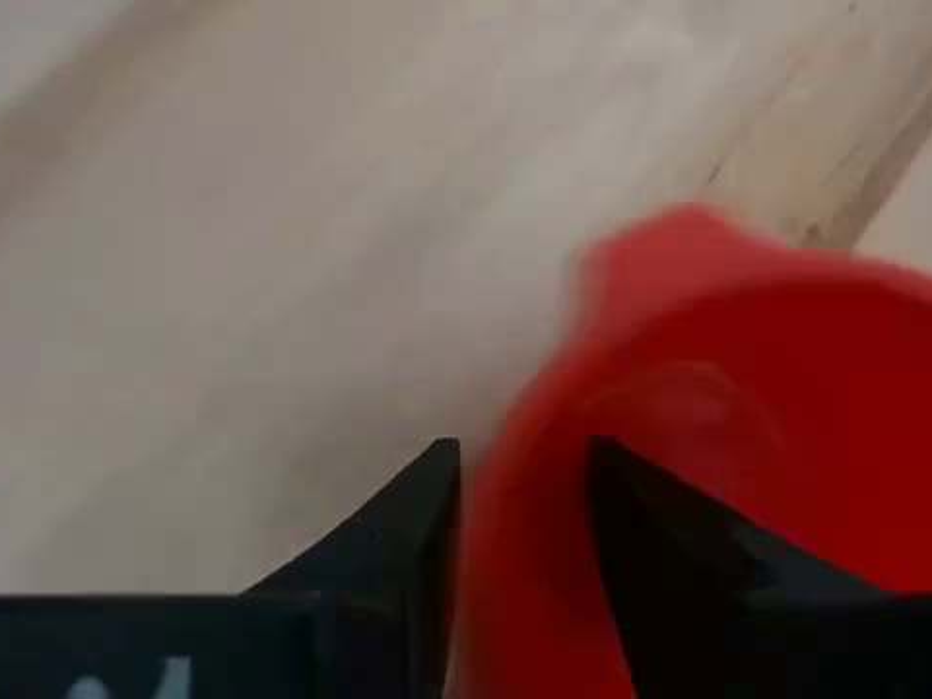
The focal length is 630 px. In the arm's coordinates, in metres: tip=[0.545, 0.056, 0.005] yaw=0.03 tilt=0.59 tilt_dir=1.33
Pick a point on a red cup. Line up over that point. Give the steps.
Red cup: at (845, 397)
Going straight down, the gripper lands at: (532, 458)
Error right in the picture ≈ 0.052 m
Error up in the picture ≈ 0.010 m
Picture right, in the arm's axes = (cos(yaw), sin(yaw)) = (cos(0.03), sin(0.03)) = (1.000, 0.030)
Picture up, in the arm's axes = (-sin(yaw), cos(yaw)) = (-0.030, 1.000)
Move = error right × picture right + error up × picture up = 0.052 × (1.000, 0.030) + 0.010 × (-0.030, 1.000) = (0.052, 0.012) m
Goal = tip + move = (0.545, 0.056) + (0.052, 0.012) = (0.597, 0.068) m
Distance to move = √(0.052² + 0.012²) = 0.053 m
Lined up before moving (within 0.02 m)? 0.053 ≥ 0.02, so no
